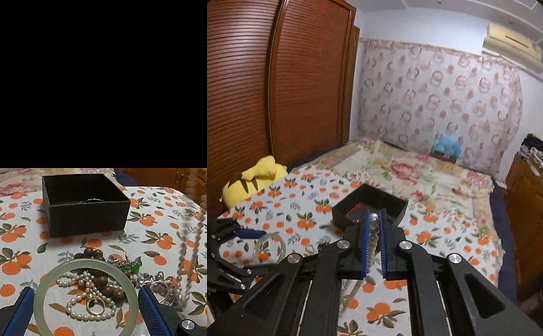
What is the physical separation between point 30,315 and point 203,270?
26.7 centimetres

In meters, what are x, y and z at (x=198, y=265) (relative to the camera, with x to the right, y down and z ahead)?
(0.159, 0.024, 0.276)

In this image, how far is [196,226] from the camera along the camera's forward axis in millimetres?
367

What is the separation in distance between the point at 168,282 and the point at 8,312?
0.202m

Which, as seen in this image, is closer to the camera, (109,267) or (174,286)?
(109,267)

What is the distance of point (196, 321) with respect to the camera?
198mm

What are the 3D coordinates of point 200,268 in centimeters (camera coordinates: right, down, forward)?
(16.1, 2.9, 27.1)

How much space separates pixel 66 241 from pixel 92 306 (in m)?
0.116

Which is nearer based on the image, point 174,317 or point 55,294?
point 174,317

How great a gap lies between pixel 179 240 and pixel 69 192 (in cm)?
23.4

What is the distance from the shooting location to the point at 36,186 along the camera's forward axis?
3.542ft

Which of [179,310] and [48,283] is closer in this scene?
[48,283]

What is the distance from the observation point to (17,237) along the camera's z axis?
0.862ft

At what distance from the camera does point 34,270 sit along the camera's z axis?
8.81 inches

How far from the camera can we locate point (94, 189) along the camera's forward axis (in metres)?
0.368

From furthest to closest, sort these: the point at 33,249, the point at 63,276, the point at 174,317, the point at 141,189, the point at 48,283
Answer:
the point at 141,189 > the point at 33,249 > the point at 63,276 > the point at 48,283 > the point at 174,317

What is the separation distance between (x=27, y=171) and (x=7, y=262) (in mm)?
1283

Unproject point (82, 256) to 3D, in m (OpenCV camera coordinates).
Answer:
(-0.027, 0.006, 0.233)

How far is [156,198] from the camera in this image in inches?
17.29

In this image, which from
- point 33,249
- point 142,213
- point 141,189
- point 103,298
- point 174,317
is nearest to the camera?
point 174,317

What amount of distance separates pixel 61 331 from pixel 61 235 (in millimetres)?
152

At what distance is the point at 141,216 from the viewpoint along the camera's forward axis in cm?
36.0

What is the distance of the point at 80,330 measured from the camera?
176 mm
